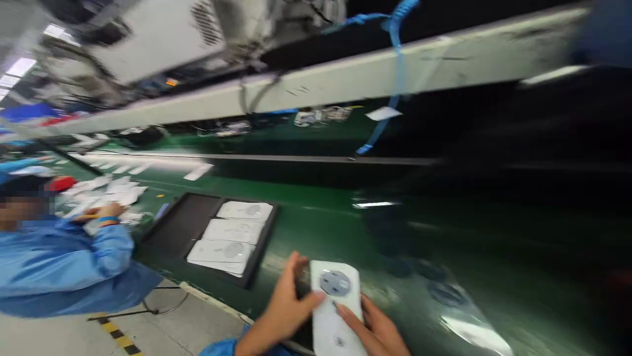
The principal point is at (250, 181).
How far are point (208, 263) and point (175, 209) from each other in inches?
12.77

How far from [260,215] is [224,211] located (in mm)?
140

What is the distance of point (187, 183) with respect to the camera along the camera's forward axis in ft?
2.646

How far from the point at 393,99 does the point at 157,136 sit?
178.8 centimetres

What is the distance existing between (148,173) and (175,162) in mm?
195

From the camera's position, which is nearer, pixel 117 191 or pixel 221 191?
pixel 221 191

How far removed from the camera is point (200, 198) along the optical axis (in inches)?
25.73

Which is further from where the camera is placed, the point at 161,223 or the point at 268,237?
the point at 161,223

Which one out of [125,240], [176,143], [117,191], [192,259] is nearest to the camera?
[192,259]

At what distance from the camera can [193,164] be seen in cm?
96.1

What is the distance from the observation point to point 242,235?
0.464 metres

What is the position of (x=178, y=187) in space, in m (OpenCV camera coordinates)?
(-0.361, 0.041, 0.786)

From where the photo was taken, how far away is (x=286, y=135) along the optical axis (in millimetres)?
1104

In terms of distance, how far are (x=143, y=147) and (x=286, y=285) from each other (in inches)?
75.10

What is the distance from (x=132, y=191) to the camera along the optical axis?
35.33 inches

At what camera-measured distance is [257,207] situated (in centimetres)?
52.7

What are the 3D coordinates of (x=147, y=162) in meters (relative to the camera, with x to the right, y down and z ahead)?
(-0.760, -0.176, 1.160)

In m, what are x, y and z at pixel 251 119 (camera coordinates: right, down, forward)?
(0.010, -0.574, 1.112)

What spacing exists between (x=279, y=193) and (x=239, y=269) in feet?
1.057

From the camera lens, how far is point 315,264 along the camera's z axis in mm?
316

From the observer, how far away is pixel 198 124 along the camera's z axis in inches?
47.24

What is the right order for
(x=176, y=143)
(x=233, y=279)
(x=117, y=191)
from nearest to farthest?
(x=233, y=279), (x=117, y=191), (x=176, y=143)

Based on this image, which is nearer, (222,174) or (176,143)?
(222,174)
